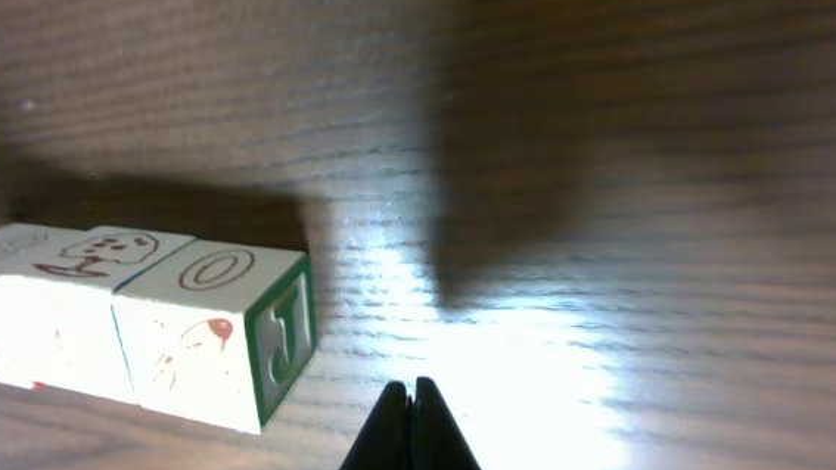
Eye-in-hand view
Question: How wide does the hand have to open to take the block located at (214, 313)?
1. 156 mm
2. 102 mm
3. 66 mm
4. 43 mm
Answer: 4. 43 mm

